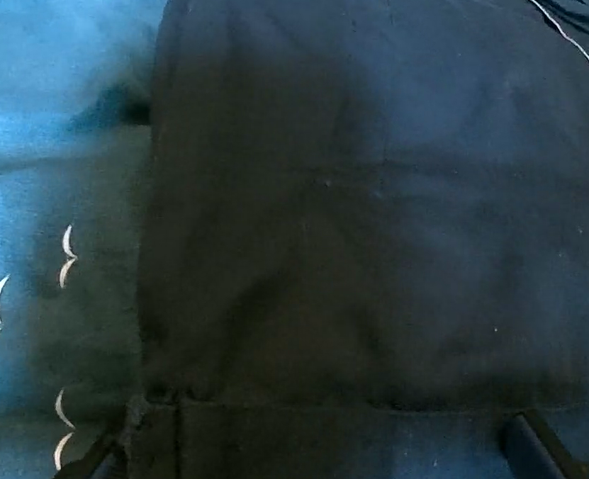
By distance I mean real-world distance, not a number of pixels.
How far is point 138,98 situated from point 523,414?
0.469 feet

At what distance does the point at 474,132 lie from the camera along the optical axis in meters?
0.14

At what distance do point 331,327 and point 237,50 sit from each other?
100 mm

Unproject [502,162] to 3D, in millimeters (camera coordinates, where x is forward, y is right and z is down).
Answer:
(140, 71, -29)

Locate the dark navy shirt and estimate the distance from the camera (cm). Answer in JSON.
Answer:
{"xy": [390, 220], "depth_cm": 12.2}

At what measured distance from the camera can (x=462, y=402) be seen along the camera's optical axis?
0.10 metres

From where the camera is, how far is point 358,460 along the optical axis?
0.09m

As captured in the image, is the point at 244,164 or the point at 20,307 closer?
the point at 20,307

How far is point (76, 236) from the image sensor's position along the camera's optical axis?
104mm

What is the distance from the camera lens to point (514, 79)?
17.1 cm

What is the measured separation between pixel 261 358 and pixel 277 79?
9.1 cm

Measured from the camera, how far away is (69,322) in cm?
9.6

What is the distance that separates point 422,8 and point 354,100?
0.09m

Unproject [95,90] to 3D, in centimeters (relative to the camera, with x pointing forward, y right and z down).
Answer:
(12.4, -6.3, -4.9)

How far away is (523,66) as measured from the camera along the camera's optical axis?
0.593 ft

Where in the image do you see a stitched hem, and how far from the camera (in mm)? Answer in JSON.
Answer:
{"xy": [334, 411], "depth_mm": 94}

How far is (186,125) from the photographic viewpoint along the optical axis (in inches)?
4.85

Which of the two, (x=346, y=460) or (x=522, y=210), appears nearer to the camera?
(x=346, y=460)
